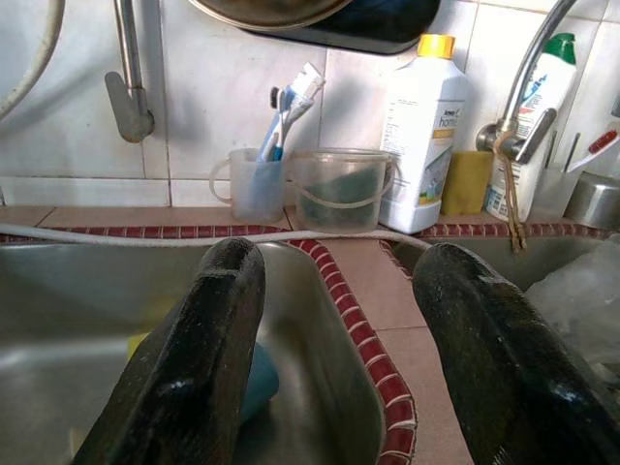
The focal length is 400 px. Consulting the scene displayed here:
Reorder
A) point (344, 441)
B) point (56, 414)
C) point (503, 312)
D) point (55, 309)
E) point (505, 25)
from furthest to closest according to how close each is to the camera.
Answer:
point (505, 25), point (55, 309), point (56, 414), point (344, 441), point (503, 312)

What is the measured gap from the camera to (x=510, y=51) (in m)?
0.53

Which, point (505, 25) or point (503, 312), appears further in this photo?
point (505, 25)

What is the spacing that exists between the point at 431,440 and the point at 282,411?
0.708 ft

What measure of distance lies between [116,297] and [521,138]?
0.54 meters

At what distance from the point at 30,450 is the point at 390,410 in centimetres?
33.4

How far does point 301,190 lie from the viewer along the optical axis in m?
0.43

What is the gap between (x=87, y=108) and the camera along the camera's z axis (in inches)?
17.27

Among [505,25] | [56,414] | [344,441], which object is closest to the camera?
[344,441]

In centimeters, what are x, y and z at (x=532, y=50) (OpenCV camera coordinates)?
(27.5, -22.5, 49.4)

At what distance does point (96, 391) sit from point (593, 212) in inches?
27.41

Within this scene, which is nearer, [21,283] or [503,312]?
[503,312]

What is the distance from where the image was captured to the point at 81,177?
46.9 centimetres

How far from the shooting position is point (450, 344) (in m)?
0.08

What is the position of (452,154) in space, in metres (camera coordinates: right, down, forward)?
(0.190, -0.103, 0.537)

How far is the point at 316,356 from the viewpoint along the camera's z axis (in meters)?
0.40

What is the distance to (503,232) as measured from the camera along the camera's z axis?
21.52 inches

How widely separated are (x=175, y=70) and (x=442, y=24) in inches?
13.11

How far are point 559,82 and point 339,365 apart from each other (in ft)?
1.46

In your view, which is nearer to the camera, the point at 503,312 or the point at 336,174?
the point at 503,312

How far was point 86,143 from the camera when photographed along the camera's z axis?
45.4 cm

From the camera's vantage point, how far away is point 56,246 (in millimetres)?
405

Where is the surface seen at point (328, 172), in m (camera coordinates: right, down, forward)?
(0.016, -0.060, 0.416)
